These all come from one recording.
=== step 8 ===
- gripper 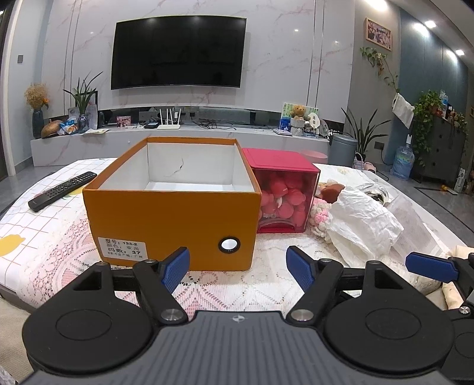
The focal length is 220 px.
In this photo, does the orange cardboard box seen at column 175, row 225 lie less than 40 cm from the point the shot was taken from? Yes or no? Yes.
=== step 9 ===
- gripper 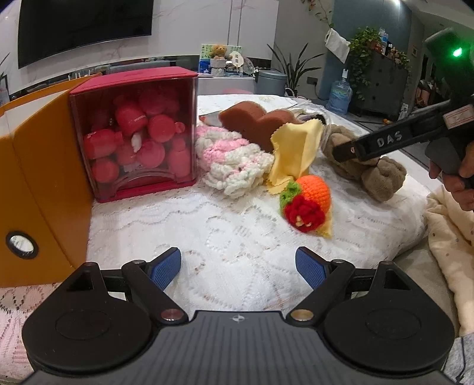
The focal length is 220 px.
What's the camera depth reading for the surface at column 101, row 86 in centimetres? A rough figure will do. Roughly 14 cm from the viewpoint.
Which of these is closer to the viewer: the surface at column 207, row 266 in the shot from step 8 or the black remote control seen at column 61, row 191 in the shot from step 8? The surface at column 207, row 266 in the shot from step 8 is nearer.
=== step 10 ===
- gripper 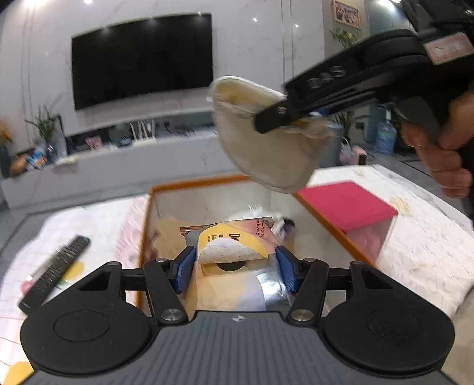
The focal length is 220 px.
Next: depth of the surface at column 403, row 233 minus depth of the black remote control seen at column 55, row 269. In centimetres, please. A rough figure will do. 9 cm more distance.
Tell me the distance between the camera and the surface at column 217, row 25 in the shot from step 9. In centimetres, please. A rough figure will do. The surface at column 217, row 25 in the shot from step 9 sits about 145 cm away.
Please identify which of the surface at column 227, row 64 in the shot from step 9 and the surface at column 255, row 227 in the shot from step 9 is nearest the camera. The closer one is the surface at column 255, row 227 in the shot from step 9.
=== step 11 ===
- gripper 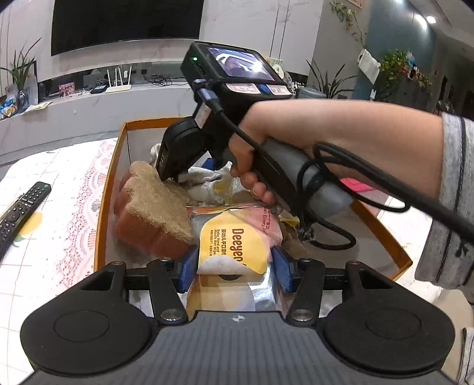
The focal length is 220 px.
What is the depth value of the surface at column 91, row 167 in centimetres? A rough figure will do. Roughly 36 cm from the viewpoint.
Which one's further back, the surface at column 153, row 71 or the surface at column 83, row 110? The surface at column 153, row 71 is the more distant one.
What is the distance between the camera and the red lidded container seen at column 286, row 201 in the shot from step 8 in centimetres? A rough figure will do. Approximately 36 cm.
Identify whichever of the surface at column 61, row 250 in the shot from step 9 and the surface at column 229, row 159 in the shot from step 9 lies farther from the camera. The surface at column 229, row 159 in the shot from step 9 sits farther back.
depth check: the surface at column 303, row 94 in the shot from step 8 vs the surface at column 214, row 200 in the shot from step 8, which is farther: The surface at column 303, row 94 in the shot from step 8.
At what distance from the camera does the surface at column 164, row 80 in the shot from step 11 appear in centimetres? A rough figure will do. Estimated at 151 cm.
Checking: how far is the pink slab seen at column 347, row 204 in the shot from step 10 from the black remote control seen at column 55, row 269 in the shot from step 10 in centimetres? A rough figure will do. About 47 cm, straight-line.
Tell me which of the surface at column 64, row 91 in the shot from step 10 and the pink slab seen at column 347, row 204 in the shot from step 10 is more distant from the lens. The surface at column 64, row 91 in the shot from step 10 is more distant.
